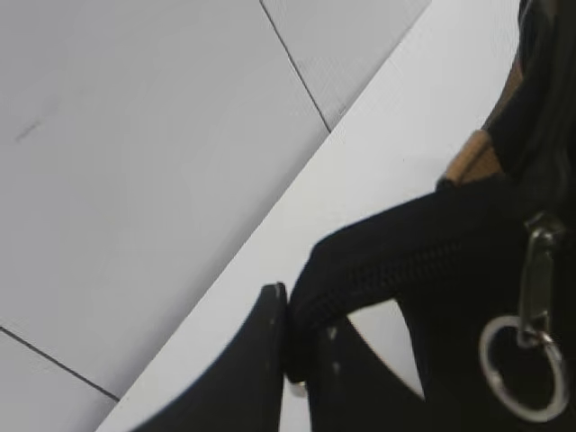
Check which of the surface at <253, 348> and the surface at <164, 62> is farther from the camera.
A) the surface at <253, 348>
B) the surface at <164, 62>
B) the surface at <164, 62>
Who is nearer to the camera, the surface at <419, 164> or the surface at <323, 309>?
A) the surface at <323, 309>
B) the surface at <419, 164>
A) the surface at <323, 309>
So how far away from us is the surface at <67, 329> in this picture?
A) 41 cm
B) 74 cm
C) 12 cm
D) 22 cm
A) 41 cm
Checking: how far is the surface at <157, 283> from my camera right now?
A) 80 cm
B) 46 cm
C) 15 cm
D) 26 cm
B) 46 cm
Please determine how far apart the surface at <419, 164> and the surface at <333, 305> are.
A) 34 cm
B) 16 cm
A) 34 cm
